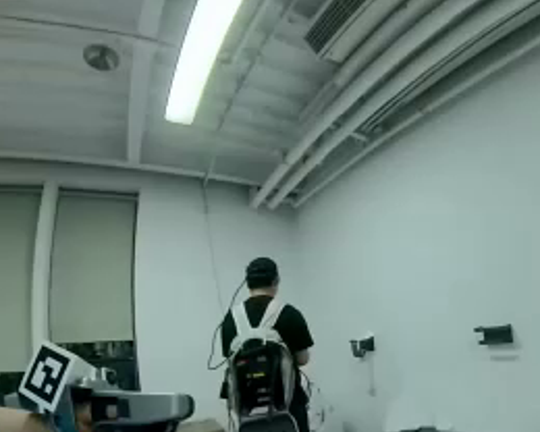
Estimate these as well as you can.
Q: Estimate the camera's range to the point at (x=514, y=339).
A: approximately 106.9 cm
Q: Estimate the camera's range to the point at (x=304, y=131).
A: approximately 251.8 cm
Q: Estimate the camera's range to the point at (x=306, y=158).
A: approximately 266.2 cm
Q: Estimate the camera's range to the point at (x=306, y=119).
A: approximately 254.7 cm
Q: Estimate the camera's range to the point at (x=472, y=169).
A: approximately 147.8 cm
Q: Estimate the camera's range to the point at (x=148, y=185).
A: approximately 318.9 cm
